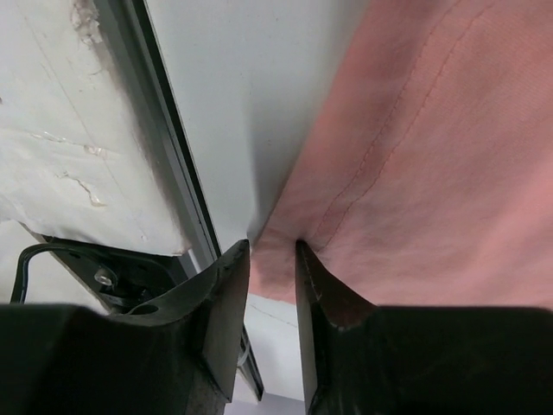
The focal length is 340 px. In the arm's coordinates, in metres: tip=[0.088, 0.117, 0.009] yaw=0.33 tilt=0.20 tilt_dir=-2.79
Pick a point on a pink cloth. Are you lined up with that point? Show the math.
Pink cloth: at (417, 192)
Spot straight below the gripper: (273, 242)
Error right in the picture: about 0.049 m
Error up in the picture: about 0.045 m
Picture right, in the arm's axes = (cos(yaw), sin(yaw)) = (cos(0.33), sin(0.33)) = (0.946, 0.324)
Picture up, in the arm's axes = (-sin(yaw), cos(yaw)) = (-0.324, 0.946)
Move = error right * picture right + error up * picture up = 0.049 * (0.946, 0.324) + 0.045 * (-0.324, 0.946) = (0.032, 0.058) m
Target = tip + move = (0.088, 0.117) + (0.032, 0.058) = (0.120, 0.175) m
Distance to move = sqrt(0.032^2 + 0.058^2) = 0.066 m
Lined up (within 0.02 m)? 0.066 >= 0.02, so no
